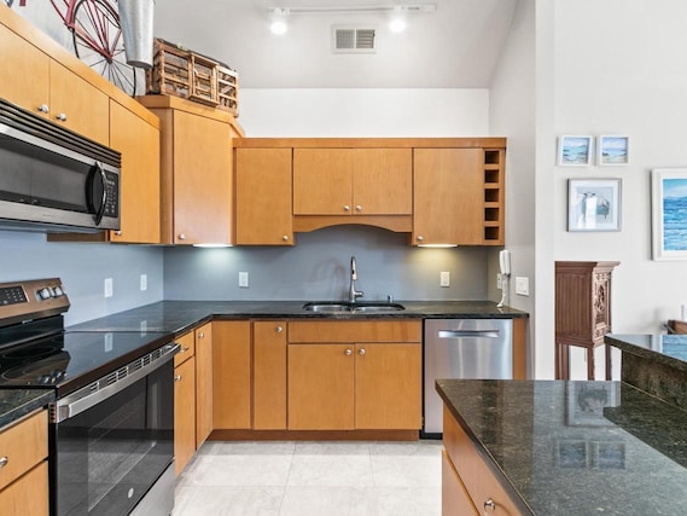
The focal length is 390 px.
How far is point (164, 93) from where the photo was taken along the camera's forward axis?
2442 mm

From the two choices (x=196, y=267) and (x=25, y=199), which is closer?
(x=25, y=199)

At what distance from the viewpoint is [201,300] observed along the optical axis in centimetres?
324

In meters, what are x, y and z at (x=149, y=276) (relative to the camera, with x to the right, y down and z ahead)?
(-1.50, 0.14, 3.01)

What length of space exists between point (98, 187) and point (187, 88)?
115cm

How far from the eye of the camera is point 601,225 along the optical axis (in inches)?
122

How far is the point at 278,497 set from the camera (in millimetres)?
2103

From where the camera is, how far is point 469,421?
37.2 inches

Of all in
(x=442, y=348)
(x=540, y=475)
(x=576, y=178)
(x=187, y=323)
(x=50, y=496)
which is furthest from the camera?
(x=576, y=178)

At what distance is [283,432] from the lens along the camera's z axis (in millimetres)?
2712

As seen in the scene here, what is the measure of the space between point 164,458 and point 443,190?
241 centimetres

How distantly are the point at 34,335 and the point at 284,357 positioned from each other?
4.49ft

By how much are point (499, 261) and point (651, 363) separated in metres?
1.90

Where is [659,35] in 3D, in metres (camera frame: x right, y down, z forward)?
(2.33, -1.64, 2.90)

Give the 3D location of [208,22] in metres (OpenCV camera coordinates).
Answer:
(-0.96, -1.67, 2.77)

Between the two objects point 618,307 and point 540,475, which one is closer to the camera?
point 540,475

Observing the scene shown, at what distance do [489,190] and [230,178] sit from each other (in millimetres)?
1979

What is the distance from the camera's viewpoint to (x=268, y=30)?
284 centimetres

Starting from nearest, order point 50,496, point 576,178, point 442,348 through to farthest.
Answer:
point 50,496 < point 442,348 < point 576,178

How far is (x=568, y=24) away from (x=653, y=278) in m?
2.08

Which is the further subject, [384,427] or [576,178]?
[576,178]

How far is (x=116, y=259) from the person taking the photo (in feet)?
8.34

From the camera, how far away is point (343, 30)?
2814 millimetres
